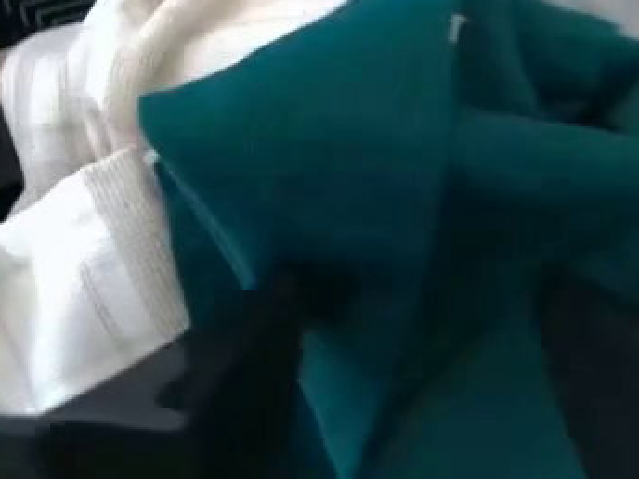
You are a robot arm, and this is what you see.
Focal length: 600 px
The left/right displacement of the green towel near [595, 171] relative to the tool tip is 2.8 centimetres to the right.
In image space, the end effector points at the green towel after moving up.
